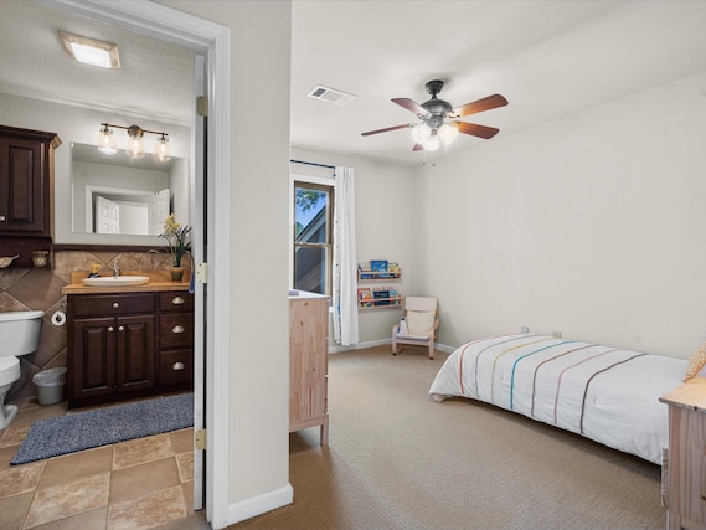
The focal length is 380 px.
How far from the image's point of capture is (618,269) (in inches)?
133

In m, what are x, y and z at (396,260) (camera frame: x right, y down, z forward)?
(0.62, -0.07, 5.39)

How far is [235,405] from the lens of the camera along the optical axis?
168 cm

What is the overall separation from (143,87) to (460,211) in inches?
143

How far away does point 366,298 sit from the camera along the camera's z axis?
16.5ft

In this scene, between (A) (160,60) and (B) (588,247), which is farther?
(B) (588,247)

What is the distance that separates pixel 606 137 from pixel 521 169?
0.83 m

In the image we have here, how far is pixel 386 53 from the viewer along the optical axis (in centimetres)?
256

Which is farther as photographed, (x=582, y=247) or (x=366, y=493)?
(x=582, y=247)

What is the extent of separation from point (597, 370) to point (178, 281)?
3554 millimetres

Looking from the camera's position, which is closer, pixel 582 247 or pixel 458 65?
pixel 458 65

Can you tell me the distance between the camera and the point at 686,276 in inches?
118

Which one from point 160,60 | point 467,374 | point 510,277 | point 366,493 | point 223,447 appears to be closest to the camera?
point 223,447

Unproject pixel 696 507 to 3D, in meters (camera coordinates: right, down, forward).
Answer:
(1.42, 1.00, 1.59)

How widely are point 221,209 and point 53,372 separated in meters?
2.65

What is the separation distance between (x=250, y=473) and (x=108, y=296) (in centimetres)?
204

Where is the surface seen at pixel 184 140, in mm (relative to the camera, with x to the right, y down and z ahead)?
(-1709, -1254, 3778)

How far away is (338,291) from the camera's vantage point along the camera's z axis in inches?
189

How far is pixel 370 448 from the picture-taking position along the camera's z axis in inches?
95.0

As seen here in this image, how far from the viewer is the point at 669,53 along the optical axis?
2593mm

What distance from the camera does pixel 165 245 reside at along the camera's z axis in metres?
3.71

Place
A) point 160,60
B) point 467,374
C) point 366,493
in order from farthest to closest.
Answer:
point 467,374
point 160,60
point 366,493

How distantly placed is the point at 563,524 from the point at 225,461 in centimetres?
157
